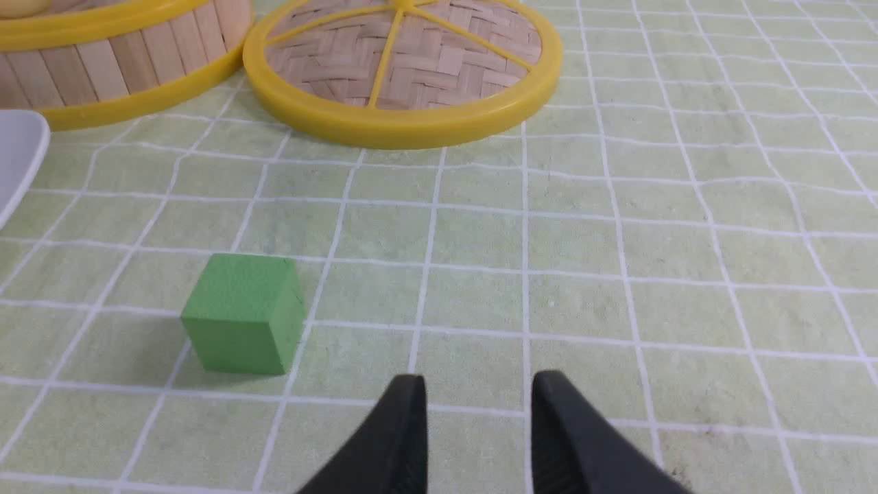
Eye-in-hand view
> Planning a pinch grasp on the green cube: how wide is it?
Roughly 0.051 m.
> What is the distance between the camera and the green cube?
That's 0.234 m.
